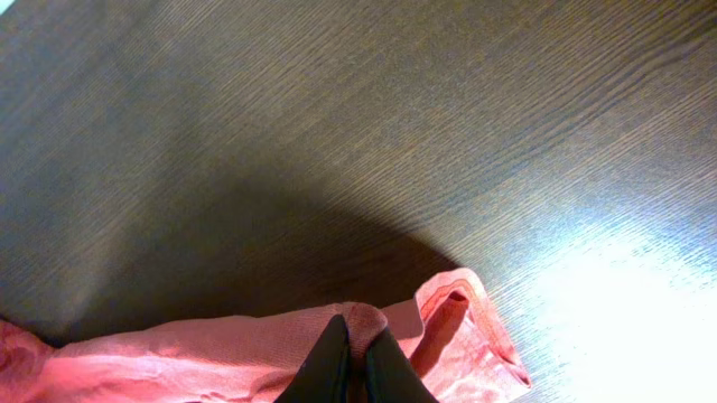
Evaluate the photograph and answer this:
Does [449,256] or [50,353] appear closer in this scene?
[449,256]

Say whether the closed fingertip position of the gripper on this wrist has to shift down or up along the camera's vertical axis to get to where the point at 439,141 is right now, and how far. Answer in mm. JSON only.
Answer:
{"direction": "up", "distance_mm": 84}

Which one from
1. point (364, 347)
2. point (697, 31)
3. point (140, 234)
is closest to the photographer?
point (364, 347)

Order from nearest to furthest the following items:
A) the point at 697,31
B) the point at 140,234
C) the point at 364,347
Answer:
1. the point at 364,347
2. the point at 697,31
3. the point at 140,234

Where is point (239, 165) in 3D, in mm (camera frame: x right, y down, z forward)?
(-107, -33, 333)

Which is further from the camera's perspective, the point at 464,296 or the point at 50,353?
the point at 50,353

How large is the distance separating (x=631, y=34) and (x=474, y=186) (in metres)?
0.164

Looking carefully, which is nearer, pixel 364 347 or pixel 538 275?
pixel 364 347

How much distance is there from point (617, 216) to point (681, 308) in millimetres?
85

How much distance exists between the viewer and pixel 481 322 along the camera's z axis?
0.300m

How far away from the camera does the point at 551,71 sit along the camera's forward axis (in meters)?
0.287

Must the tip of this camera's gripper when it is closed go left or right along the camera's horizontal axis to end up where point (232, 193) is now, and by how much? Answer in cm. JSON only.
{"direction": "left", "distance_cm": 11.3}

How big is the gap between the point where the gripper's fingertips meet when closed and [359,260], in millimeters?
225

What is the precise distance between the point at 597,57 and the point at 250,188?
307 millimetres

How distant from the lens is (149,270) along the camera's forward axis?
0.354m

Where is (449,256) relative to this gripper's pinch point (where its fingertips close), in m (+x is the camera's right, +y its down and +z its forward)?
(0.080, 0.013, 0.212)

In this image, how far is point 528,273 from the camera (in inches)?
11.70

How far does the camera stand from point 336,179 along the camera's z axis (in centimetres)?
31.9

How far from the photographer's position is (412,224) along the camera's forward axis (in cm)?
31.0

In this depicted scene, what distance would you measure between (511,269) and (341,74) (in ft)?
0.716

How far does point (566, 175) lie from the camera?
0.947ft

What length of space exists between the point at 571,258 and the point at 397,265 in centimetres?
14.1

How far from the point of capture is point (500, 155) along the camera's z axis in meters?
0.296

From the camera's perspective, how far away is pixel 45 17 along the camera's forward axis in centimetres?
35.9

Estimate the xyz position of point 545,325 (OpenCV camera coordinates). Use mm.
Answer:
(156, 103, 297)

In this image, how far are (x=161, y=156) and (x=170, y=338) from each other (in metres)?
0.168

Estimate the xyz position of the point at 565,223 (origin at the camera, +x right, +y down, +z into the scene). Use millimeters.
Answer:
(169, 18, 290)
